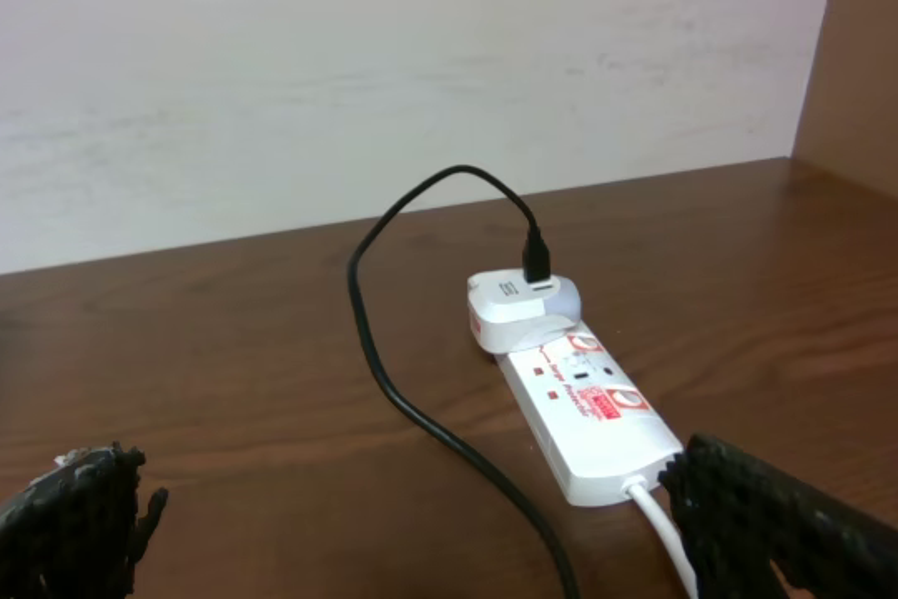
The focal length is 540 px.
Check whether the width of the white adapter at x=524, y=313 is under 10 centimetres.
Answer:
Yes.
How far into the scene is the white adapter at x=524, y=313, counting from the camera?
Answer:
About 33.7 centimetres.
